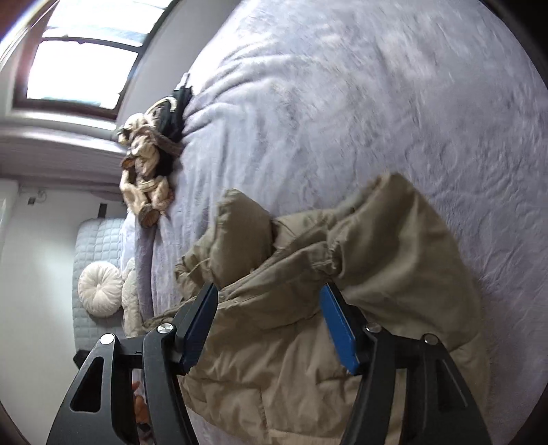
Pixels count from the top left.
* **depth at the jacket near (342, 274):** 14.8 cm
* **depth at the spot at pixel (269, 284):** 16.5 cm
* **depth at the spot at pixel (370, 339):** 6.9 cm
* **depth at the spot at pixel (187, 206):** 47.8 cm
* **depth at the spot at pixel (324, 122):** 20.7 cm
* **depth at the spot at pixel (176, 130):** 55.1 cm
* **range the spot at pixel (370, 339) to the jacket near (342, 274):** 8.1 cm
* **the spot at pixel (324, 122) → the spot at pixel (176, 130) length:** 52.8 cm
